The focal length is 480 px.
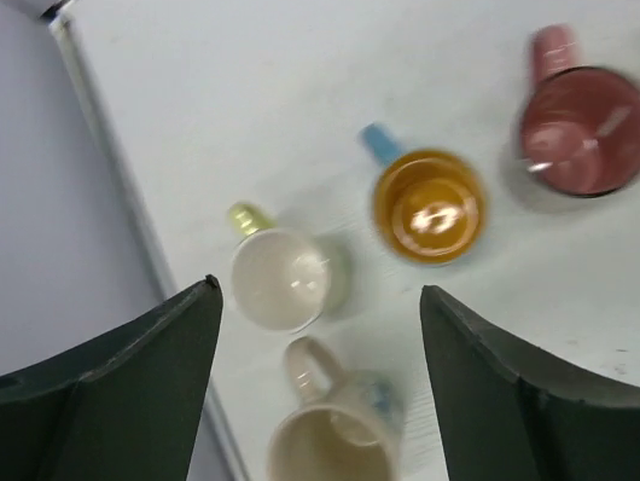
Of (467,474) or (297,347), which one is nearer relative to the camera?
(467,474)

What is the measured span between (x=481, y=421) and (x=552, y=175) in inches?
14.62

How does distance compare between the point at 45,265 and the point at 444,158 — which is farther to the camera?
the point at 45,265

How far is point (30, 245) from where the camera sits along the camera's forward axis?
0.419m

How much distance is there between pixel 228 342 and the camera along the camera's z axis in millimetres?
493

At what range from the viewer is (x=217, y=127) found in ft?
1.642

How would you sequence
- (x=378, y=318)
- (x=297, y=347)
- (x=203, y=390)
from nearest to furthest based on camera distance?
(x=203, y=390) → (x=297, y=347) → (x=378, y=318)

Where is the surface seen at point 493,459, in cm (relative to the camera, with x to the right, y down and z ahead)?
(3.0, 3.8, 8.0)

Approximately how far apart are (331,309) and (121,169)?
287 millimetres

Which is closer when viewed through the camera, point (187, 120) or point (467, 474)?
point (467, 474)

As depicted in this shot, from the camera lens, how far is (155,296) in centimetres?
53.5

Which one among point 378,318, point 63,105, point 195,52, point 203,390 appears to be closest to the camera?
point 203,390

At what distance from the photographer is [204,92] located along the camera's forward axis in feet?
1.658

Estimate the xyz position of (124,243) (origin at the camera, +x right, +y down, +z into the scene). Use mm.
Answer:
(-219, 3, 537)

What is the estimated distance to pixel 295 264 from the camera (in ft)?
1.551

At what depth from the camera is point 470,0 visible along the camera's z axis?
434mm

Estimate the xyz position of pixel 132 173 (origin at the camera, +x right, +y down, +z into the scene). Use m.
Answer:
(-0.207, -0.074, 0.528)

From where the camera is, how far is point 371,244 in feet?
1.490

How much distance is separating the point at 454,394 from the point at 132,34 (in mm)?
555

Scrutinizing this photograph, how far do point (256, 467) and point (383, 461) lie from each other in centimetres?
17.2

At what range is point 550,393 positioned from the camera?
0.066 m

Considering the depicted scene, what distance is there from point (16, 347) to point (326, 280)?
0.241 m

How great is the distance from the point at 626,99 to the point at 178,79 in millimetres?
420
